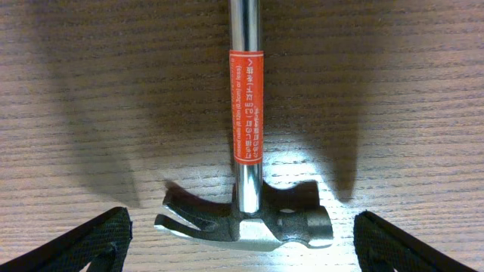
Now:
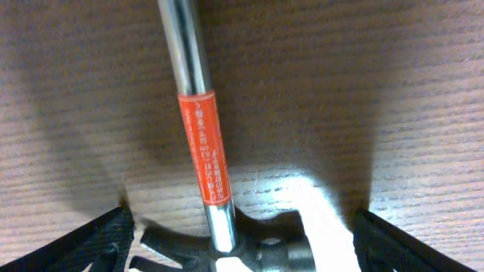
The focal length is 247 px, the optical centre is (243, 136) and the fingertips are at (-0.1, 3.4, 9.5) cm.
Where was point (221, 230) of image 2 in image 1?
[250, 190]
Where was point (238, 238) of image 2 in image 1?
[261, 201]
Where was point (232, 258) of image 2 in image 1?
[256, 219]
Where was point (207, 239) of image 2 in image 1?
[226, 206]
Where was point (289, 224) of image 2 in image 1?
[304, 196]
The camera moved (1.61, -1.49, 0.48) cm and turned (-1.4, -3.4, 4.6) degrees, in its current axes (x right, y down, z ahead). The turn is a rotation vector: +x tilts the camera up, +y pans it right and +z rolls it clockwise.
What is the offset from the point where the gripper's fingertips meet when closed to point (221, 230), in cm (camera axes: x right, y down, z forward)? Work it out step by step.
Same point in image 1: (250, 190)
Lens distortion: small
Corrected for the turn = (250, 190) rotated by (1.4, 3.4, -4.6) degrees = (269, 183)
Shift in x = 269 - 221 = 48 px
Pixels from centre = 269 - 243 = 26 px
Depth = (focal length * move right - pixels from centre * move ahead) / shift = (247 * 1.61 - 26 * 0.48) / 48 = (397.67 - 12.48) / 48 = 385.19 / 48 = 8.0 cm
Right of the camera = (x - centre x) * depth / focal length = (221 - 243) * 8.0 / 247 = -0.7 cm
Down from the camera = (y - centre y) * depth / focal length = (230 - 136) * 8.0 / 247 = 3.0 cm
Offset = (right, down, depth) - fingertips = (-0.7, 3.0, 8.0) - (-0.1, 3.4, 9.5) = (-0.6, -0.4, -1.5) cm
Between the fingers? yes
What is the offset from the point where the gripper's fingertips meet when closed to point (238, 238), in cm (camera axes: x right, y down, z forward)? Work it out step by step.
Same point in image 1: (261, 201)
Lens distortion: small
Corrected for the turn = (261, 201) rotated by (1.4, 3.4, -4.6) degrees = (281, 193)
Shift in y = 193 - 238 = -45 px
Pixels from centre = 193 - 136 = 57 px
Depth = (focal length * move down - pixels from centre * move ahead) / shift = (247 * (-1.49) - 57 * 0.48) / (-45) = (-368.03 - 27.36) / (-45) = -395.39 / (-45) = 8.8 cm
Right of the camera = (x - centre x) * depth / focal length = (238 - 243) * 8.8 / 247 = -0.2 cm
Down from the camera = (y - centre y) * depth / focal length = (238 - 136) * 8.8 / 247 = 3.6 cm
Offset = (right, down, depth) - fingertips = (-0.2, 3.6, 8.8) - (-0.1, 3.4, 9.5) = (-0.1, 0.2, -0.7) cm
Between the fingers? yes
